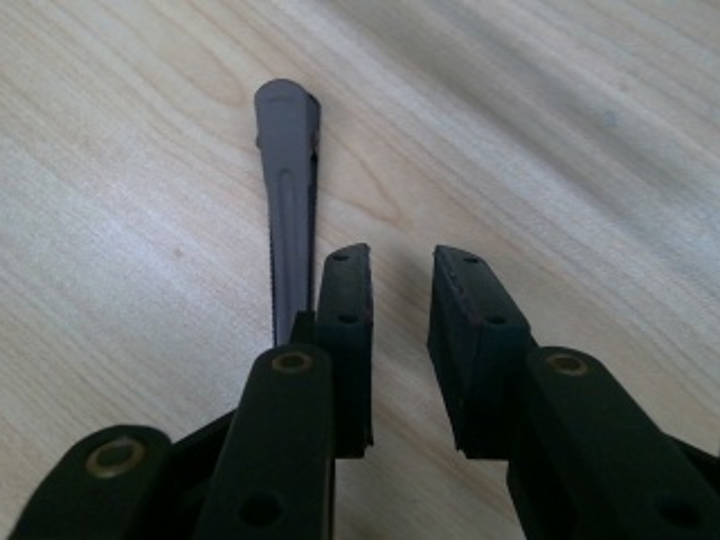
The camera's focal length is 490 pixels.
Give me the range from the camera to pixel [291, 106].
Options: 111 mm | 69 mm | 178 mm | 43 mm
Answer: 111 mm
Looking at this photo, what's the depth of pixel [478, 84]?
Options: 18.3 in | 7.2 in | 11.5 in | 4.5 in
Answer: 4.5 in
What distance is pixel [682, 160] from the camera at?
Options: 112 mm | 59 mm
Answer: 112 mm
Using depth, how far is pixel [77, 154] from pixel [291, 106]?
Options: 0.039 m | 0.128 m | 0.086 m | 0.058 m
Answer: 0.058 m
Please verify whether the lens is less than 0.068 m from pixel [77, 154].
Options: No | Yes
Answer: No
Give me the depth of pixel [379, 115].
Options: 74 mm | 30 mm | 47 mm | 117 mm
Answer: 117 mm
